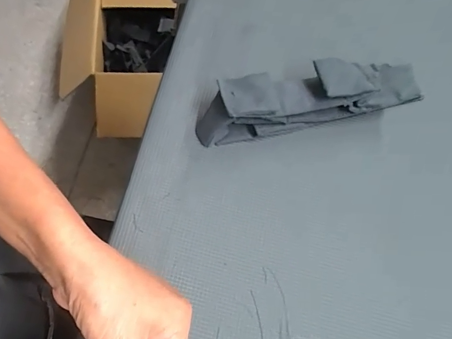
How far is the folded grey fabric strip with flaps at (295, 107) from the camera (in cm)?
35.9
